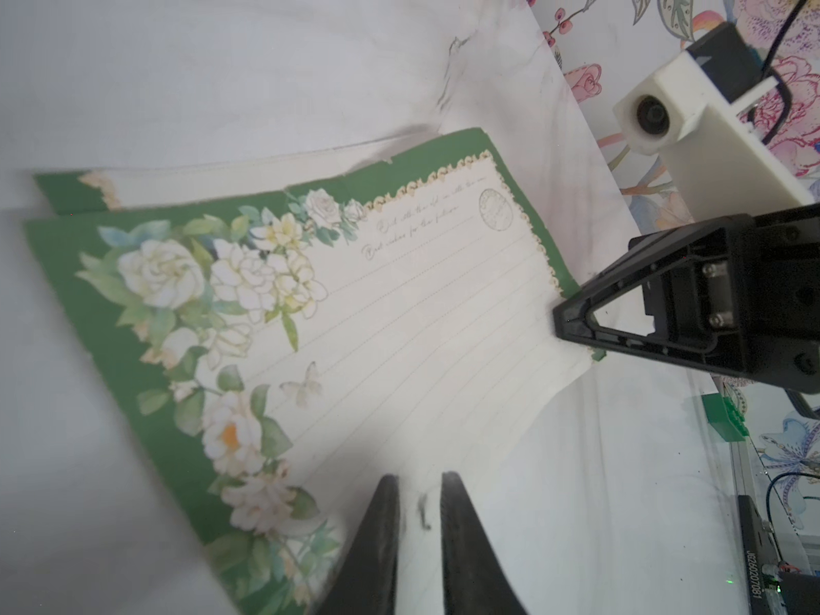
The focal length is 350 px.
Query: How far to the side of the end effector does the letter paper at pixel 414,319 lie (millimetres)? Count right as positive.
Result: -3
Query: Based on the wrist camera, what up or down move of the end effector aligns it with the letter paper at pixel 414,319 (millimetres)? Use signs: + is down.
Result: -25
Query: What advance is still needed to bring the fingertips level with the letter paper at pixel 414,319 (millimetres)?
Result: 47
